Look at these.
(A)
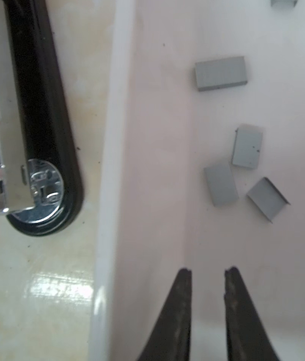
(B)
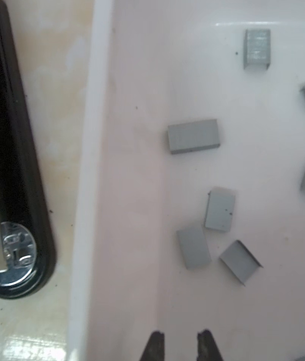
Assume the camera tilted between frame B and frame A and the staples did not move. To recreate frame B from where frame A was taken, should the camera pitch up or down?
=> Up.
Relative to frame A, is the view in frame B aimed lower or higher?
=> Higher.
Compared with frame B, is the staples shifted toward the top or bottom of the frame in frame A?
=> Top.
